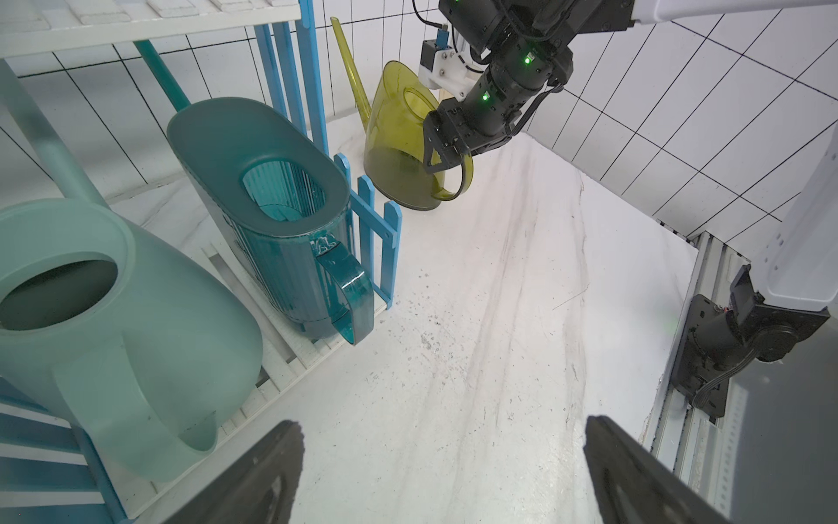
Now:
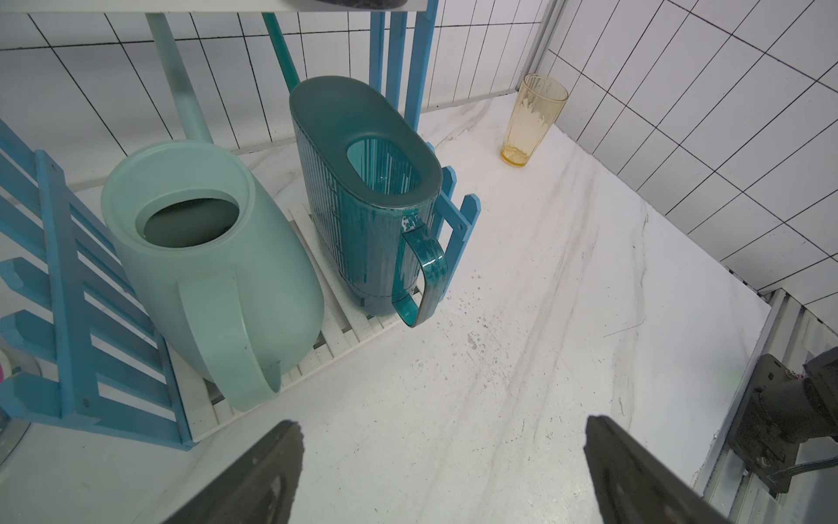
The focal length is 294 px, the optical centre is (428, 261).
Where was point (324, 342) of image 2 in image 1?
[267, 378]
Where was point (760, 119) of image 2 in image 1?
[665, 79]
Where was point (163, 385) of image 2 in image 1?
[84, 467]
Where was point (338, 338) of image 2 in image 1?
[283, 370]
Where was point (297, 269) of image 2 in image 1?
[213, 313]
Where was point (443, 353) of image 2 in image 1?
[398, 359]
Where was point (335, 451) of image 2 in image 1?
hidden
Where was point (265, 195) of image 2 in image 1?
[155, 242]
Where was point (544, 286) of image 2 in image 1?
[491, 271]
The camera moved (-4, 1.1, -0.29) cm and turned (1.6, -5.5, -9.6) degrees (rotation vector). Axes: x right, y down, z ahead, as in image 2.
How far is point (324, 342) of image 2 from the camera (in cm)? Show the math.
Same point in image 1: (267, 378)
Lens distortion: small
Without the rotation = (267, 378) rotated by (-1.6, 5.5, 9.6) degrees = (284, 356)
Disparity in x = 284 - 324 = -40 px
Pixels from centre = 284 - 428 = -144 px
Depth = (focal length · move right - pixels from centre · move ahead) / disparity = (294 · (-4) - (-144) · (-0.29)) / (-40) = (-1176 - 41.76) / (-40) = -1217.76 / (-40) = 30.4 cm
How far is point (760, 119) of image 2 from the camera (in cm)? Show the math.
Same point in image 1: (665, 79)
Lens distortion: small, but non-square pixels can throw off triangulation
Depth by eye ≈ 49.7 cm
